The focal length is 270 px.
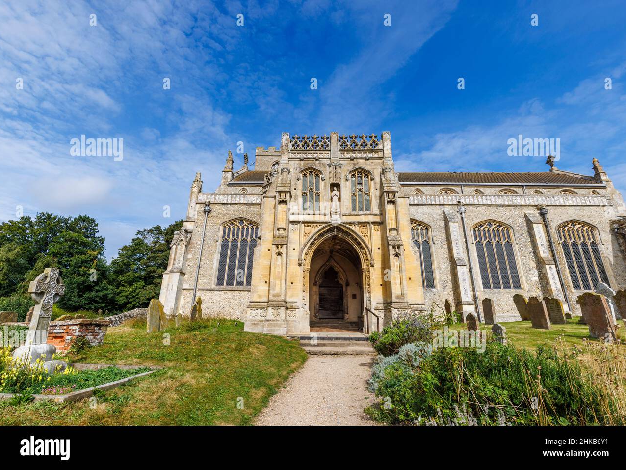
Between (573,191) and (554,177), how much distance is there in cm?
384

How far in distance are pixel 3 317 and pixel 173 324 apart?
8549mm

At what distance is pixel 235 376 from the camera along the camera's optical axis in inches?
255

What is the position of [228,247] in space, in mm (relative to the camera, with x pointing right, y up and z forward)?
(-6413, -914, 20851)

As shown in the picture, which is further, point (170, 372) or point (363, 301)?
point (363, 301)

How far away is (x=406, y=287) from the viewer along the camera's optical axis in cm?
1380

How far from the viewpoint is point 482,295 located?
18.5m

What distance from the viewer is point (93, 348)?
786 centimetres

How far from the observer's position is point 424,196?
859 inches

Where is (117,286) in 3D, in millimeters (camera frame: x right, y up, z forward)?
(-21197, -5579, 29957)

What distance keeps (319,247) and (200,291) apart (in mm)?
9131

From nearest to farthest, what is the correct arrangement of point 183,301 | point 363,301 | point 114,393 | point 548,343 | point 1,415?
point 1,415, point 114,393, point 548,343, point 363,301, point 183,301

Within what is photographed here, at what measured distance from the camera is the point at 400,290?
1340 centimetres

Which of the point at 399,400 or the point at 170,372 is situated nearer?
the point at 399,400

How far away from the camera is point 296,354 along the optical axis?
1008cm

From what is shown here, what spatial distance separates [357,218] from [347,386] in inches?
389

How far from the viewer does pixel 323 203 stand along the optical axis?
16.1 m

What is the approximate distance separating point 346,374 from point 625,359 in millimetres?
6040

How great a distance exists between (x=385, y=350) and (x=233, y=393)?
506 centimetres

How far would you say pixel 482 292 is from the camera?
18592 mm

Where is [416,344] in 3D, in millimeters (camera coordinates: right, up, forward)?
(2799, -2928, 7373)

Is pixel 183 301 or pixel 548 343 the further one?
pixel 183 301

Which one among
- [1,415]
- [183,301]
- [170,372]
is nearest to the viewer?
[1,415]
